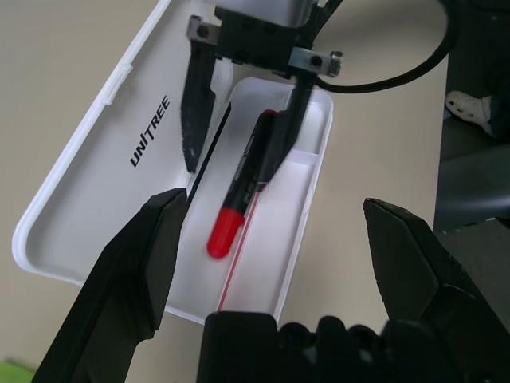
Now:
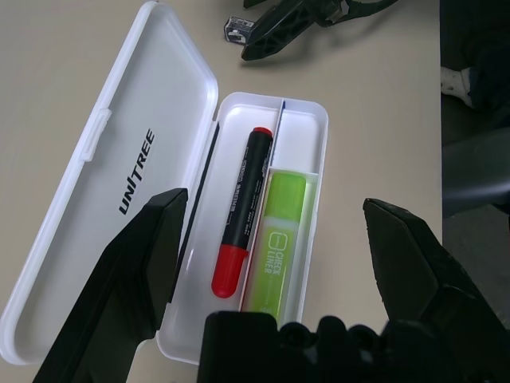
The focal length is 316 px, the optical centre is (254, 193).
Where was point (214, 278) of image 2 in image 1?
[210, 239]
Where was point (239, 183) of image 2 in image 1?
[245, 155]
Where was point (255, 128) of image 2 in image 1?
[265, 110]
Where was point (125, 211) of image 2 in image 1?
[135, 164]
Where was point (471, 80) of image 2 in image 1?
[492, 108]
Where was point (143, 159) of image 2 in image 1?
[156, 121]
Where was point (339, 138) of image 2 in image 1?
[343, 128]
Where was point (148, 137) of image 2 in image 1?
[164, 103]
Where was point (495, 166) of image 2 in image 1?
[499, 179]
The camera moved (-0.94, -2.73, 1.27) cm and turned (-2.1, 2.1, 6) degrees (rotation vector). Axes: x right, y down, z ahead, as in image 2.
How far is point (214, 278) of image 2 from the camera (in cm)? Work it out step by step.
Same point in image 1: (210, 239)
Lens distortion: small
With the camera's turn undone = (210, 239) rotated by (2.1, -2.1, -6) degrees = (203, 232)
Disparity in y = 232 - 278 = -46 px
Pixels from centre = 232 - 193 = 39 px
Depth = (focal length * move down - pixels from centre * move ahead) / disparity = (316 * (-2.73) - 39 * 1.27) / (-46) = (-862.68 - 49.53) / (-46) = -912.21 / (-46) = 19.8 cm
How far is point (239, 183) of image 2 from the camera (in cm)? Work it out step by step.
Same point in image 1: (245, 155)
Lens distortion: small
With the camera's turn undone = (245, 155) rotated by (2.1, -2.1, -6) degrees = (229, 145)
Disparity in y = 145 - 183 = -38 px
Pixels from centre = 145 - 193 = -48 px
Depth = (focal length * move down - pixels from centre * move ahead) / disparity = (316 * (-2.73) - (-48) * 1.27) / (-38) = (-862.68 - (-60.96)) / (-38) = -801.72 / (-38) = 21.1 cm
